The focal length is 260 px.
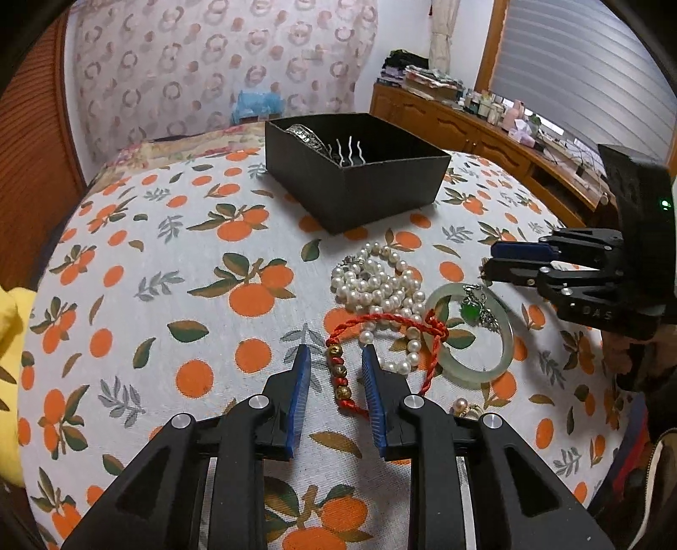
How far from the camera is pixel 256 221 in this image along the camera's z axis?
0.629 feet

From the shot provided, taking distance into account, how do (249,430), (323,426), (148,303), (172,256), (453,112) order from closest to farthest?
(249,430)
(323,426)
(148,303)
(172,256)
(453,112)

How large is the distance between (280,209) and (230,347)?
0.124 m

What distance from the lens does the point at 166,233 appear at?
0.568 feet

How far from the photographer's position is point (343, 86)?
1619mm

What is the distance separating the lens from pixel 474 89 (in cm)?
130.3

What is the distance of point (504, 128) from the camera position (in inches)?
44.39

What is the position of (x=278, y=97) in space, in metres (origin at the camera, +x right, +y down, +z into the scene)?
(-0.447, -1.433, 1.528)

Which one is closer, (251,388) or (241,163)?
(251,388)

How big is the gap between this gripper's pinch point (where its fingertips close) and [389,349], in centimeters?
3.0

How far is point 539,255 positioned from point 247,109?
2.007 meters

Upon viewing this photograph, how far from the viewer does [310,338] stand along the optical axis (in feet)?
0.452

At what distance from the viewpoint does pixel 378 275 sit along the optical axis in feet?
0.526

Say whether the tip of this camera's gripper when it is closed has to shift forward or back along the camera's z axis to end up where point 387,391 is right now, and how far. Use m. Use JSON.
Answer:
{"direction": "back", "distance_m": 0.046}

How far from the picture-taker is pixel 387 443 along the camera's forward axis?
0.208 feet

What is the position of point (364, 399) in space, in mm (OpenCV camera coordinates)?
(13, 55, 120)

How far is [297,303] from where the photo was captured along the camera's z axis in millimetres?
150

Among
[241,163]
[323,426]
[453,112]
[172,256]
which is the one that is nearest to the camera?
[323,426]

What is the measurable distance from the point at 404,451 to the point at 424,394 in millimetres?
67

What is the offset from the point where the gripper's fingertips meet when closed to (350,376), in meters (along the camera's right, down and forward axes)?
(0.007, 0.010, -0.004)

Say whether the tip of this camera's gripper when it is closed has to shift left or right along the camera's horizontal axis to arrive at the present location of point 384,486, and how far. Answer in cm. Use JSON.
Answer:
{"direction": "right", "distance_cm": 2.1}

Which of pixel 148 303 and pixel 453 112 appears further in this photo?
pixel 453 112

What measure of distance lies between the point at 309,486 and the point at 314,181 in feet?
0.612

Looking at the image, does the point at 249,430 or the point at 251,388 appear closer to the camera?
the point at 249,430

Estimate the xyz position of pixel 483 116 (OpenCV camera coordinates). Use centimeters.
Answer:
(98.2, -115.9, 127.3)

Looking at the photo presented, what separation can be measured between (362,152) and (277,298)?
0.219 meters

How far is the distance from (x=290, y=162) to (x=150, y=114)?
6.553 feet
